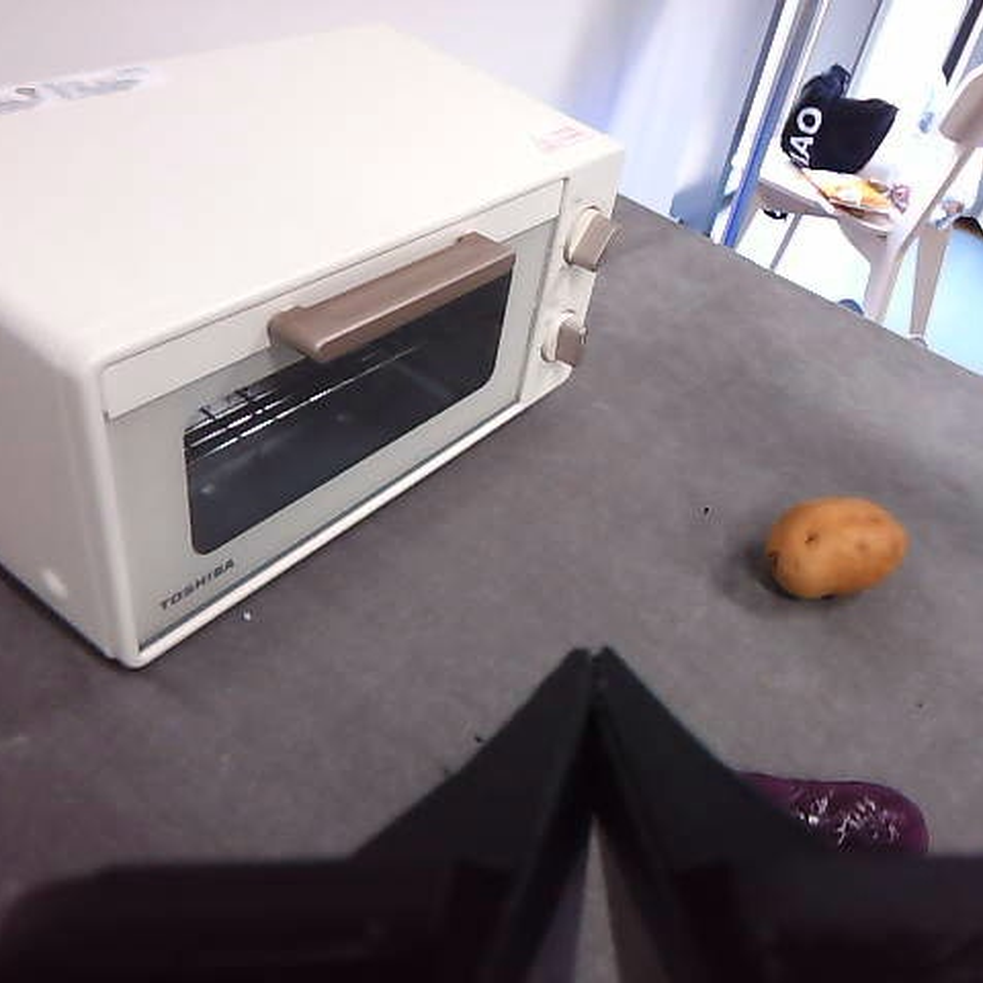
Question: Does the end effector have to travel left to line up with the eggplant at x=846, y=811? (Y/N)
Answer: N

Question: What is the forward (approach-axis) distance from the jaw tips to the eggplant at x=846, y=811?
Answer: 25.7 centimeters

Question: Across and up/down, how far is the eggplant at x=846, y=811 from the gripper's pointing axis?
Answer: right by 12.0 centimeters / down by 22.6 centimeters

